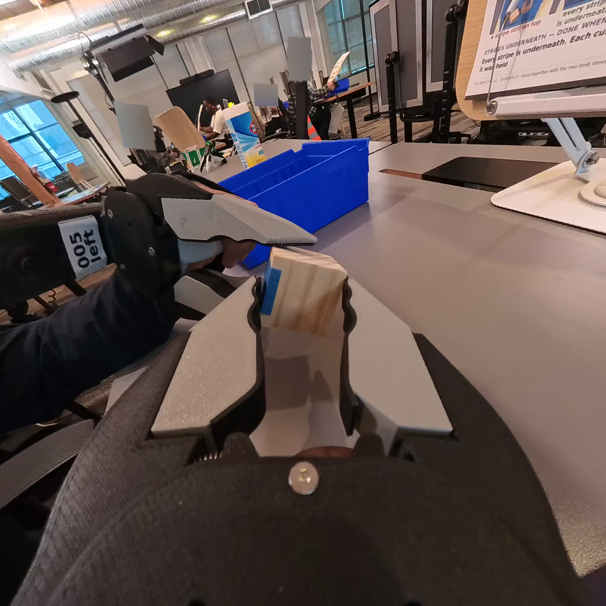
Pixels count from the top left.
**Question:** Compared with point 161,23, is point 33,305 farther from the camera?
**Answer:** no

**Question:** Estimate the distance that separates point 161,23 and point 141,419. Measure in mm. Just the number.
**Answer:** 7094

**Question:** Check which of point 130,180 and point 226,155 is farther from the camera.
**Answer:** point 226,155

